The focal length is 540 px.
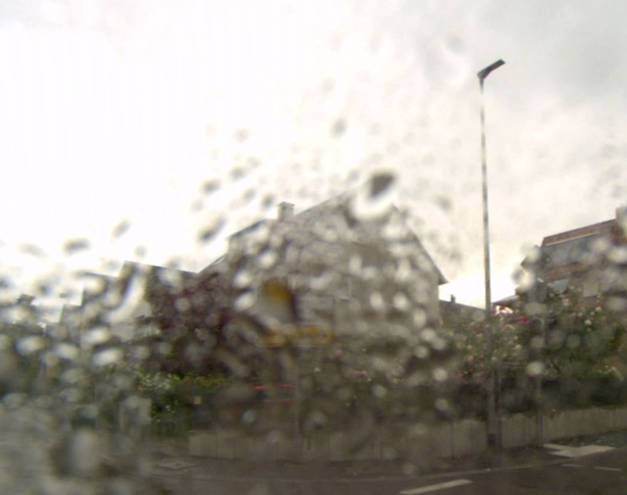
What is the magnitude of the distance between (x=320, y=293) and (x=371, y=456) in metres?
14.0

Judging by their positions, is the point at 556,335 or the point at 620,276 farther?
the point at 620,276

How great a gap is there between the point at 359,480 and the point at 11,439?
13.9 meters

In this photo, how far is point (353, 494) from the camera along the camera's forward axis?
25.8 feet

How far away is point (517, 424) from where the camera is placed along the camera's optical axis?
11.4m

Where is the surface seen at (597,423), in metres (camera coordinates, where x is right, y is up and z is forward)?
(7.92, -4.69, 13.66)

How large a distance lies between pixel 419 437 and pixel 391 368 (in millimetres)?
1676

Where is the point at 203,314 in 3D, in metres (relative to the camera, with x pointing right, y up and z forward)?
(-3.57, -2.29, 18.87)

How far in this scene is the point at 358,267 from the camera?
2521 centimetres

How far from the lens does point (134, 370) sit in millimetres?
18030

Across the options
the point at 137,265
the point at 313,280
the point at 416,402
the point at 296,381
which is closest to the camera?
the point at 416,402

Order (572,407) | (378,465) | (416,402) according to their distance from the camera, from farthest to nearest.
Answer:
(572,407) → (416,402) → (378,465)

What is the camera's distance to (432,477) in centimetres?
870

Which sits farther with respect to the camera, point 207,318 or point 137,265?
point 137,265

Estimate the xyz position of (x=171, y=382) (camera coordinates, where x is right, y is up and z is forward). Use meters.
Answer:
(-4.11, -3.97, 16.18)

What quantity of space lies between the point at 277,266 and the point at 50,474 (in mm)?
16241

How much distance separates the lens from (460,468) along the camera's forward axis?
9724 mm

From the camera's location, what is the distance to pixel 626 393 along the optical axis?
1527 centimetres

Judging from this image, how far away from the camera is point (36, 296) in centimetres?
6263

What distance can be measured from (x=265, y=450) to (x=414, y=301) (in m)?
17.2

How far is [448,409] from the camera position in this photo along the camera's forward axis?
10360 millimetres

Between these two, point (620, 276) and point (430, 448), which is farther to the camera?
point (620, 276)

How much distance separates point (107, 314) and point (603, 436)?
3766 cm
